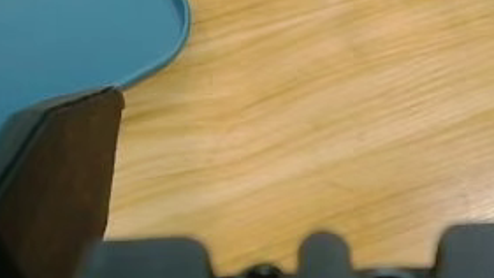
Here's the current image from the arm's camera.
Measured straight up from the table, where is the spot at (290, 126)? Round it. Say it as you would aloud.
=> Zero centimetres.
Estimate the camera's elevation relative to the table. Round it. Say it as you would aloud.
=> Twenty-nine centimetres.
